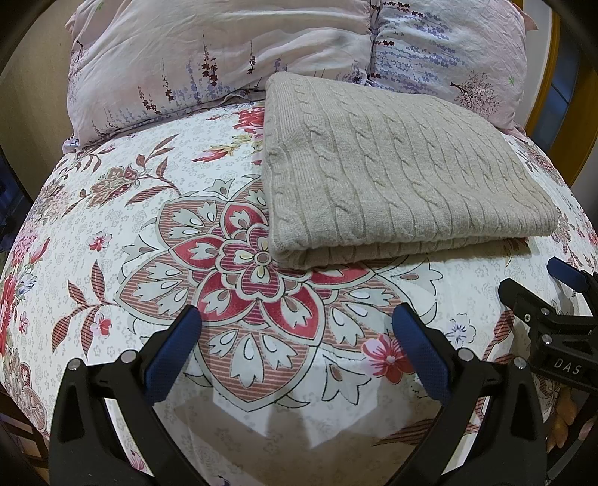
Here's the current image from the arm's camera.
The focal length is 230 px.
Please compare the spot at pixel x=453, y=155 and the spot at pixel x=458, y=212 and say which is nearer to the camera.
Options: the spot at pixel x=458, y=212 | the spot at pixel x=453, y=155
the spot at pixel x=458, y=212

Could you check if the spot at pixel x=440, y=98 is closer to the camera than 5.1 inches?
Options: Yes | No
No

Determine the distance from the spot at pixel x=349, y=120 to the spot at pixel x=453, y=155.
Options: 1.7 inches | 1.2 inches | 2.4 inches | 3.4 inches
3.4 inches

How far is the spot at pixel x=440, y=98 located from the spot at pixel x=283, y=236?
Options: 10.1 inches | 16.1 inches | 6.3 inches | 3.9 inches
16.1 inches

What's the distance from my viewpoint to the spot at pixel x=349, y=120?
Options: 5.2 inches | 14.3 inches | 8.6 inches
5.2 inches

